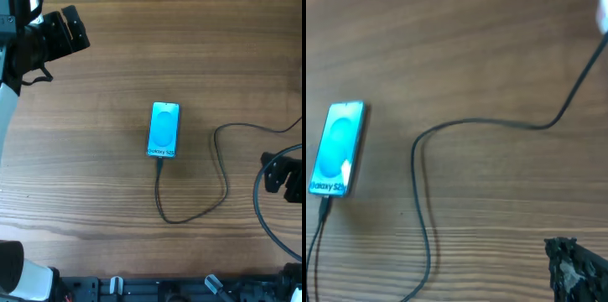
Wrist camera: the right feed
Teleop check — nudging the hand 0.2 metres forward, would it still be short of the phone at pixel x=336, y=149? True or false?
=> True.
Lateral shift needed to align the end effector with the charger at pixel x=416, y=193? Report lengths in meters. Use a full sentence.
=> Laterally, the charger at pixel x=416, y=193 lies away from the gripper tips by 0.006 metres to the left.
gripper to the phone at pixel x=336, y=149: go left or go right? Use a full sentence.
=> In the photo, the phone at pixel x=336, y=149 is found to the left of the gripper.
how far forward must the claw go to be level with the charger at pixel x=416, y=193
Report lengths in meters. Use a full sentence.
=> The gripper's remaining advance to be level with the charger at pixel x=416, y=193 is 0.207 metres.
